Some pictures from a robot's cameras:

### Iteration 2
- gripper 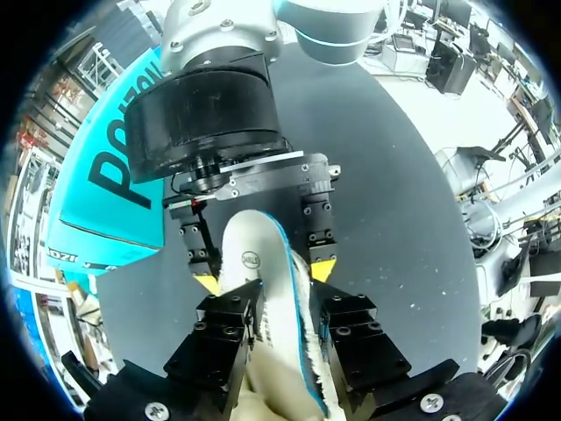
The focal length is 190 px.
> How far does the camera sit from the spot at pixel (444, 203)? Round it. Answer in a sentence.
The spot at pixel (444, 203) sits about 16 cm away.

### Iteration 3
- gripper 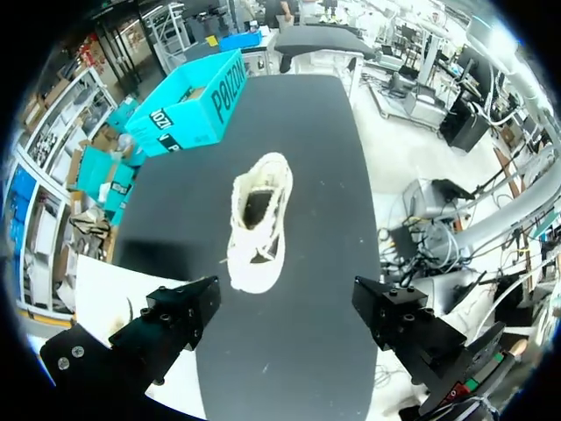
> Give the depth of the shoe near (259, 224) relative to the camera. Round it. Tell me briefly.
Maybe 27 cm.
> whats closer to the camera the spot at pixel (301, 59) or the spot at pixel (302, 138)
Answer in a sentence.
It looks like the spot at pixel (302, 138) is nearer.
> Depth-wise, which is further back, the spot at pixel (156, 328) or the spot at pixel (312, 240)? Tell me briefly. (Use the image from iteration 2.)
Probably the spot at pixel (156, 328).
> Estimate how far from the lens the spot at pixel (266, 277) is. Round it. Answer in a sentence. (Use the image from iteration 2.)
The camera is 12 cm from the spot at pixel (266, 277).

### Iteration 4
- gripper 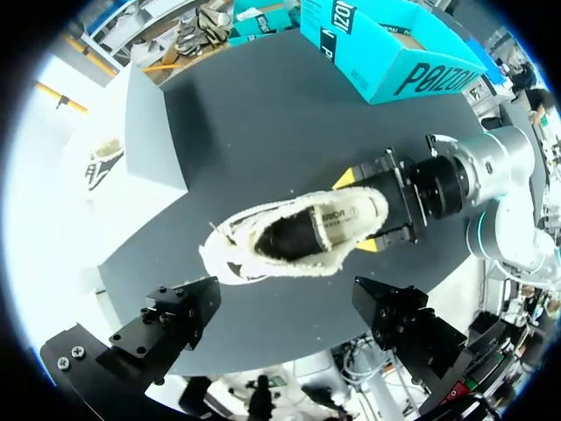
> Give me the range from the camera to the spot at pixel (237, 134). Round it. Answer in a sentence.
I'd estimate 29 cm.
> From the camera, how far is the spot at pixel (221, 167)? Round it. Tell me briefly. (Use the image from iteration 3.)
42 cm or so.
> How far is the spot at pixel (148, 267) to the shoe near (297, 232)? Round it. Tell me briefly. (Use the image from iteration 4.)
Close to 32 cm.

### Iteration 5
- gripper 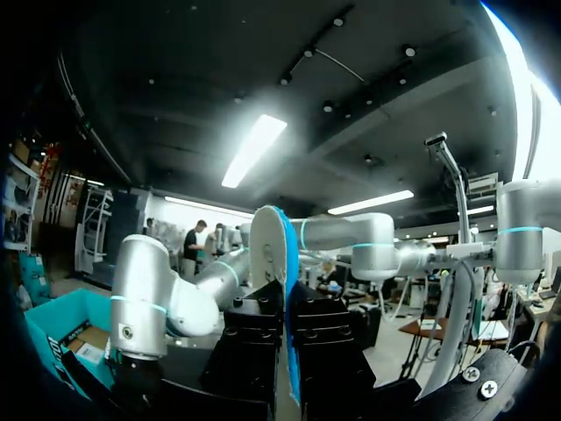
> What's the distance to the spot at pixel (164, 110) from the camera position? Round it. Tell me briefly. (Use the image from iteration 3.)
Roughly 32 cm.
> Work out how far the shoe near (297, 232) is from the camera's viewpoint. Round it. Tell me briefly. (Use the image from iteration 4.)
21 cm or so.
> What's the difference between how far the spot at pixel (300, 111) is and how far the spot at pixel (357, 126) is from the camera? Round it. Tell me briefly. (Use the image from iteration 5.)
By about 36 cm.
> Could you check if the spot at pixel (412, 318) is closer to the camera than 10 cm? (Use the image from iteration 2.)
no
